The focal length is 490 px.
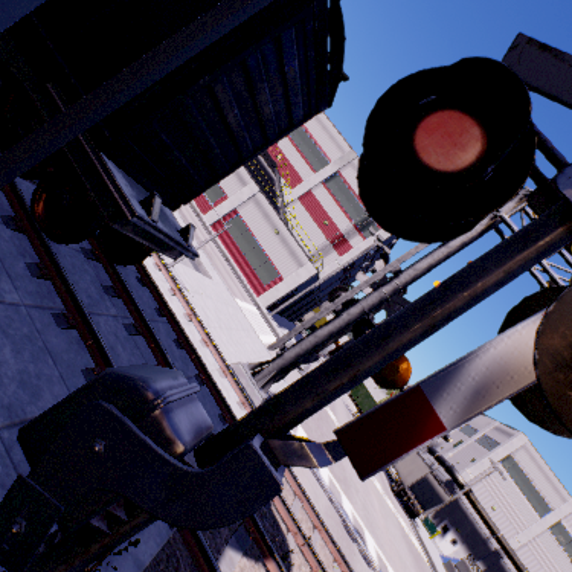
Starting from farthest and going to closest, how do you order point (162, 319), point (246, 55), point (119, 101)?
1. point (162, 319)
2. point (246, 55)
3. point (119, 101)

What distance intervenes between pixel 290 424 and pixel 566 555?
68.0 m

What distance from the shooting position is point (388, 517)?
29.0 m

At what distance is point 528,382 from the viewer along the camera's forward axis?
2.35m

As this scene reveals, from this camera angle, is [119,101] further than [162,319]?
No

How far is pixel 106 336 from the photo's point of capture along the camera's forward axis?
6637 millimetres

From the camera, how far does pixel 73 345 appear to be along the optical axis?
5624 mm

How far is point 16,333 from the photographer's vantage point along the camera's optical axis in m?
4.66

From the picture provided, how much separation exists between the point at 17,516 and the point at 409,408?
180 centimetres

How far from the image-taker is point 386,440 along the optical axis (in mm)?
2369

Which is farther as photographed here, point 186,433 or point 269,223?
point 269,223

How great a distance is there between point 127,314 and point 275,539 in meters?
4.52

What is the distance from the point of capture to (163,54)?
14.0ft

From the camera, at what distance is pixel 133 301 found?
7.98 metres

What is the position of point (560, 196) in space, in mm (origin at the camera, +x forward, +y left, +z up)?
(2535, -1375, 467)

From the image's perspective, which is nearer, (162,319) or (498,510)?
(162,319)

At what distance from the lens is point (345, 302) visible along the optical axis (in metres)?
14.0

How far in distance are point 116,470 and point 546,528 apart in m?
67.0

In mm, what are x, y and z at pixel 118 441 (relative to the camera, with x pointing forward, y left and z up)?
(2118, 732, -662)

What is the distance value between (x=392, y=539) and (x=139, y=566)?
23.5 meters

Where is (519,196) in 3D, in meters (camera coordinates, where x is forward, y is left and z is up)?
(13.13, -6.08, 2.43)

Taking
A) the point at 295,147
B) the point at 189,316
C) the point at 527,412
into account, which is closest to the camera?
the point at 527,412

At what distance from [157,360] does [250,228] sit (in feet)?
102
